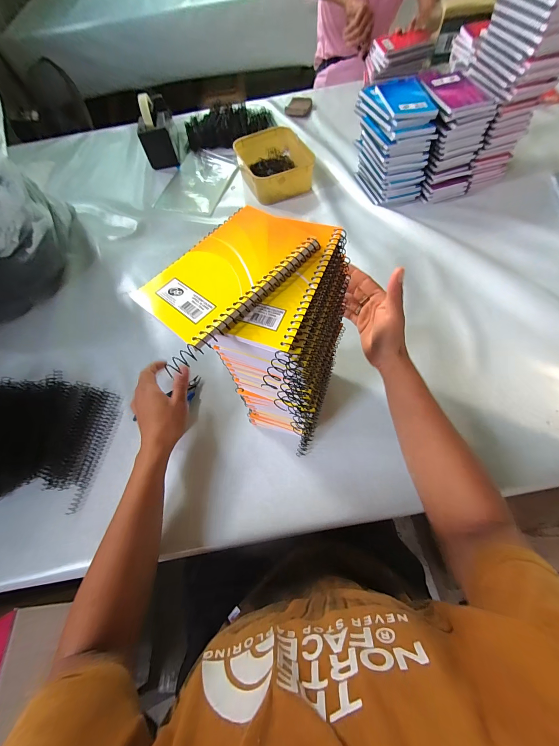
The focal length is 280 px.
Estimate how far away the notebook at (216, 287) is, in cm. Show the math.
Opposite edges: (161, 323), (290, 222)
Actual size: about 12.7 cm
Apparent size = sqrt((290 - 161)^2 + (323 - 222)^2) = 164 px
Distance = focal length * actual size / apparent size = 280 * 12.7 / 164 = 21.7 cm
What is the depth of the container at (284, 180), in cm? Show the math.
Opposite edges: (242, 177), (313, 154)
Actual size: about 19.0 cm
Apparent size = sqrt((313 - 242)^2 + (177 - 154)^2) = 75 px
Distance = focal length * actual size / apparent size = 280 * 19.0 / 75 = 70.9 cm
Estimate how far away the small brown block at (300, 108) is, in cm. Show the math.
Opposite edges: (284, 107), (312, 107)
Actual size: about 8.6 cm
Apparent size = 312 - 284 = 28 px
Distance = focal length * actual size / apparent size = 280 * 8.6 / 28 = 86.0 cm
